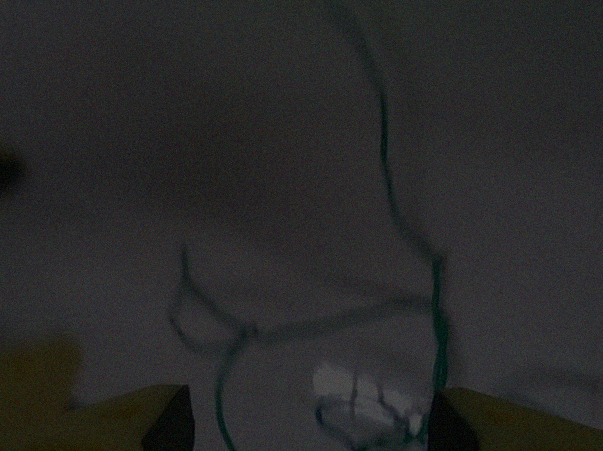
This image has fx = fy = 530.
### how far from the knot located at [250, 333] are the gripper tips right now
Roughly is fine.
The gap is 21 cm.

